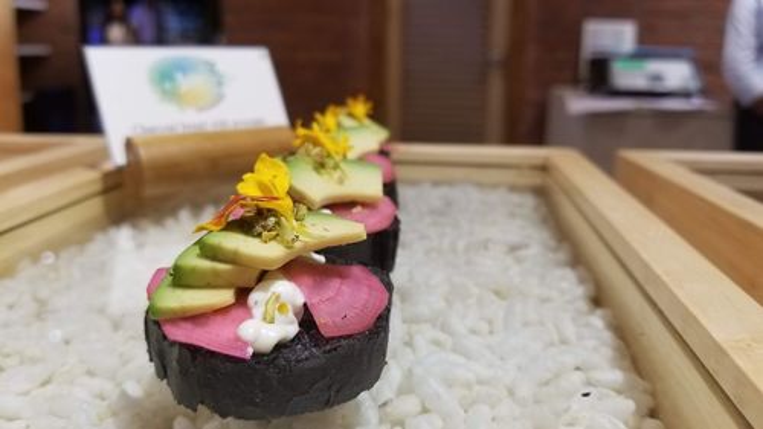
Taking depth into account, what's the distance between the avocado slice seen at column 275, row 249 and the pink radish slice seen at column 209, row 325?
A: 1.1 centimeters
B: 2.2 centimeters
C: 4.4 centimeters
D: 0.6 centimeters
B: 2.2 centimeters

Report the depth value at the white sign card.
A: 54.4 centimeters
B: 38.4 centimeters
A: 54.4 centimeters

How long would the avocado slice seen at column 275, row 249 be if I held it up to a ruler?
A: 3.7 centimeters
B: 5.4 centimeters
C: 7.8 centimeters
A: 3.7 centimeters

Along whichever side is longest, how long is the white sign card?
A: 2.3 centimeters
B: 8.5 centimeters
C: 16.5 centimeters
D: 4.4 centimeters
B: 8.5 centimeters

